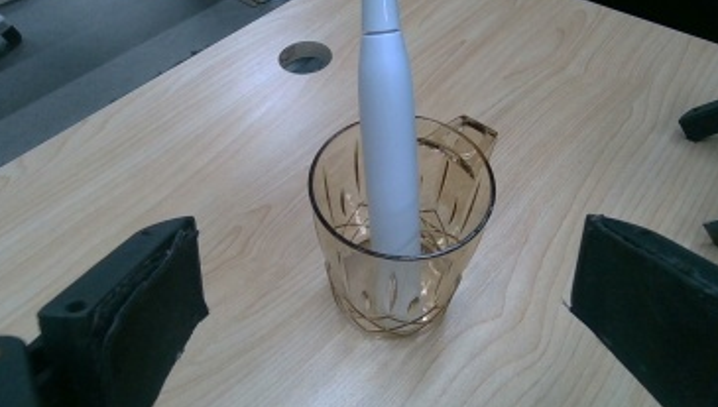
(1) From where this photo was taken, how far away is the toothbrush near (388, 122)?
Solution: The depth is 6.9 in.
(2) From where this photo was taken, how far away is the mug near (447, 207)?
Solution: The depth is 9.0 in.
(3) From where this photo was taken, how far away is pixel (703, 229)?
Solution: The depth is 11.0 in.
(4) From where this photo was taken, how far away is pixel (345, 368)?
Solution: The depth is 9.0 in.
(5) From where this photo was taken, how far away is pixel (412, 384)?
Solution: The depth is 8.8 in.
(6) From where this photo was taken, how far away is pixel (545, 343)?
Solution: The depth is 9.3 in.
